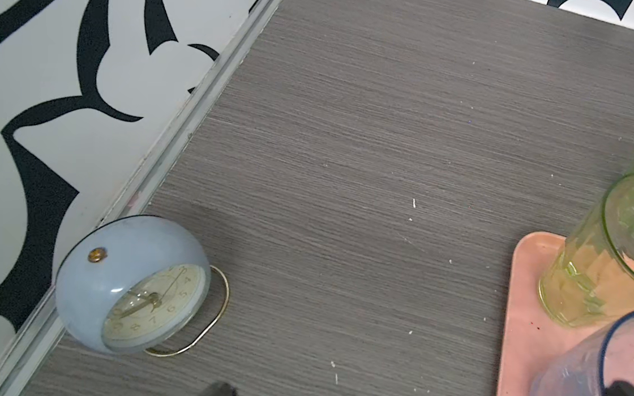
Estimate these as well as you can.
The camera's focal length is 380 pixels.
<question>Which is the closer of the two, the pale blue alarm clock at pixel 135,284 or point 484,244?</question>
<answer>pale blue alarm clock at pixel 135,284</answer>
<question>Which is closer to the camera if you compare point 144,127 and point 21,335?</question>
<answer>point 21,335</answer>
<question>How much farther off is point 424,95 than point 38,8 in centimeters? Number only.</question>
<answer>9</answer>
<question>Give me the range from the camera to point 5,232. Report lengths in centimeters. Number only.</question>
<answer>39</answer>
